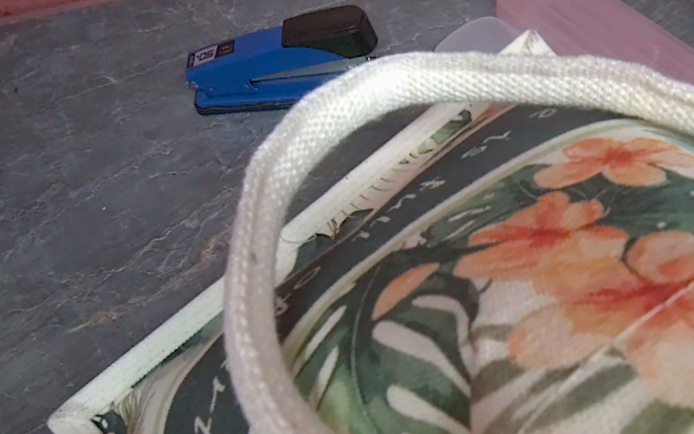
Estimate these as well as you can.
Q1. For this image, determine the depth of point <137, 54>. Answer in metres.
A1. About 0.569 m.

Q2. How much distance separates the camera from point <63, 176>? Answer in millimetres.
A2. About 512 mm.

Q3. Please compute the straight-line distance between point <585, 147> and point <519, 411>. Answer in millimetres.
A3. About 80 mm.

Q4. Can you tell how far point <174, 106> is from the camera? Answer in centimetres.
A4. About 52.9 cm.

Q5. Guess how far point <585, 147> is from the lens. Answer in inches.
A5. About 5.6 in.

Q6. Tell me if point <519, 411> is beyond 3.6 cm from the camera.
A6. Yes.

